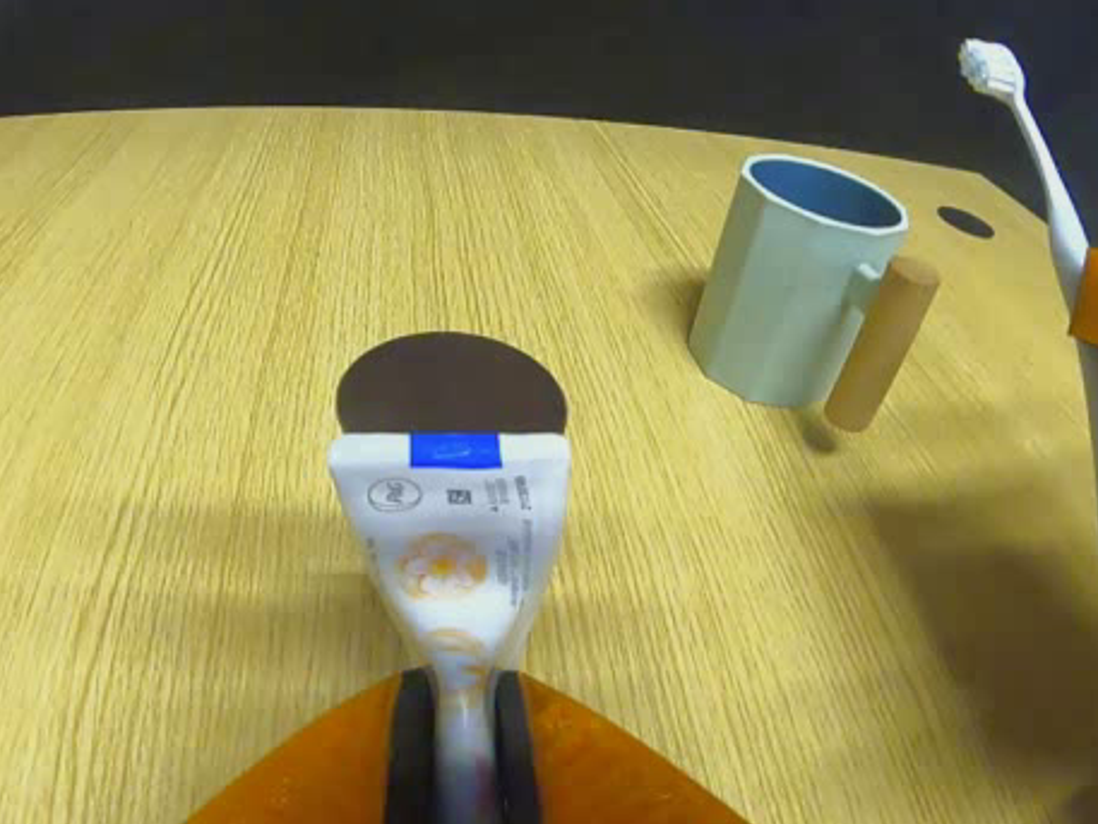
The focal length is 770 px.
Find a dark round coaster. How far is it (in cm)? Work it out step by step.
Position in the image: (448, 385)
Edges: (339, 383), (558, 383)
Span in pixels = 558 − 339 = 219 px
Actual span ≈ 9.9 cm
Depth = focal length × actual span / span in pixels = 770 × 9.9 / 219 = 34.8 cm
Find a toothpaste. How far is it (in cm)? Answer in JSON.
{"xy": [455, 539], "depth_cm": 14.2}
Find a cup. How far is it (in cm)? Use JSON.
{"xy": [798, 279], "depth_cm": 29.9}
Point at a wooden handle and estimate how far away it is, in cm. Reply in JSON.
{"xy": [878, 347], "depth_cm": 27.4}
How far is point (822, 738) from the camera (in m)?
0.208
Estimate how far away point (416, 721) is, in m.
0.118
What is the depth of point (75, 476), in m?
0.278
